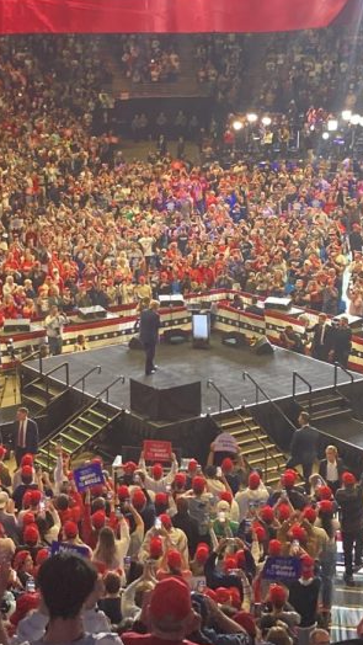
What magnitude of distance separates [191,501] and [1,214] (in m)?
16.5

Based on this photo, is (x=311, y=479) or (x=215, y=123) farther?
(x=215, y=123)

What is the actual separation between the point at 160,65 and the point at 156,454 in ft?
91.2

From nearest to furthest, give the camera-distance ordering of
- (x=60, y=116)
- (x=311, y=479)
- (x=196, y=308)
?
(x=311, y=479)
(x=196, y=308)
(x=60, y=116)

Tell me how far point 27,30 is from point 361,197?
77.9 feet

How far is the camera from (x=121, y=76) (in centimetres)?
4131

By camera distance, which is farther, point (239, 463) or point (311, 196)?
point (311, 196)

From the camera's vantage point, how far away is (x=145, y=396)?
2013 centimetres

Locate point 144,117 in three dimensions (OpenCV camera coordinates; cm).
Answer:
(-121, -671, 4038)

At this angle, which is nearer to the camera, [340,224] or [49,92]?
[340,224]

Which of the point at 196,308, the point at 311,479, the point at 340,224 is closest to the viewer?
the point at 311,479

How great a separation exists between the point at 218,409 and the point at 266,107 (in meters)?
22.3

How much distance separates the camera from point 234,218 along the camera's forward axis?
102 feet

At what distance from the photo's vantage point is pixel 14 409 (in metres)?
21.8

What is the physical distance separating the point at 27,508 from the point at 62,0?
661cm

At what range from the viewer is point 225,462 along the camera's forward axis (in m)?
16.4

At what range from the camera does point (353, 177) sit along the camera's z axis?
34.0m

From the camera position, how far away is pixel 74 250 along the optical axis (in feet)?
90.8

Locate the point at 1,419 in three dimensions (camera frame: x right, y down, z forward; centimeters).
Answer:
(-305, 164, 2095)

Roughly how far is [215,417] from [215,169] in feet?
51.4

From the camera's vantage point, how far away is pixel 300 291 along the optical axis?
26.3m

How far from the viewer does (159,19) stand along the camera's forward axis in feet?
27.0

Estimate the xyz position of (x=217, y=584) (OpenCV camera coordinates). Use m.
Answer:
(0.30, 2.24, 10.67)
